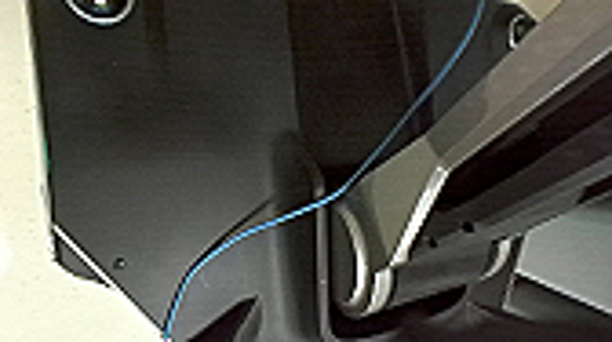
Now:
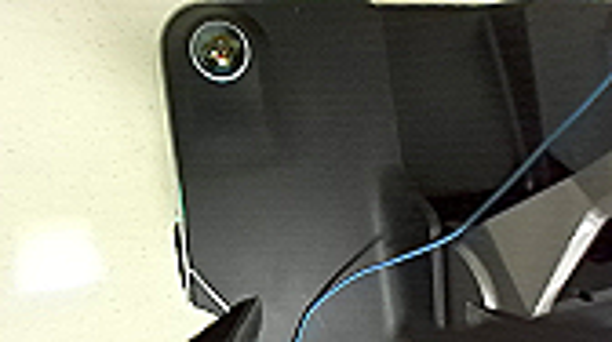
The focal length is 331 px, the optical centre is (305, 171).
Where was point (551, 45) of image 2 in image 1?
[443, 31]
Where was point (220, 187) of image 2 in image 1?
[95, 140]
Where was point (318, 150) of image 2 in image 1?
[209, 110]
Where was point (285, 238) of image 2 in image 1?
[170, 198]
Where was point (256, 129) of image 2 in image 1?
[140, 81]
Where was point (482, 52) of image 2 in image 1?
[384, 32]
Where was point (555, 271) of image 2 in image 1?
[407, 222]
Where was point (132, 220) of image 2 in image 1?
[15, 187]
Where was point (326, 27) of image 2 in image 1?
out of view
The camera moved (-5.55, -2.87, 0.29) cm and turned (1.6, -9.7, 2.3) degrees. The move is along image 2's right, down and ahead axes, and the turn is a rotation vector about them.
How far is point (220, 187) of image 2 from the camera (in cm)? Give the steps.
In image 1: (95, 140)
Lens distortion: small
With the camera's turn undone = (95, 140) rotated by (-1.6, 9.7, -2.3) degrees = (166, 158)
Parallax in x = 166 − 220 = -54 px
Pixels from centre = 166 − 305 = -139 px
Depth = (focal length × move right − pixels from centre × move ahead) / parallax = (331 × (-5.55) − (-139) × 0.29) / (-54) = (-1837.05 − (-40.31)) / (-54) = -1796.74 / (-54) = 33.3 cm
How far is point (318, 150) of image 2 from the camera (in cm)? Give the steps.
In image 1: (209, 110)
Lens distortion: small
With the camera's turn undone = (209, 110) rotated by (-1.6, 9.7, -2.3) degrees = (266, 124)
Parallax in x = 266 − 318 = -52 px
Pixels from centre = 266 − 305 = -39 px
Depth = (focal length × move right − pixels from centre × move ahead) / parallax = (331 × (-5.55) − (-39) × 0.29) / (-52) = (-1837.05 − (-11.31)) / (-52) = -1825.74 / (-52) = 35.1 cm
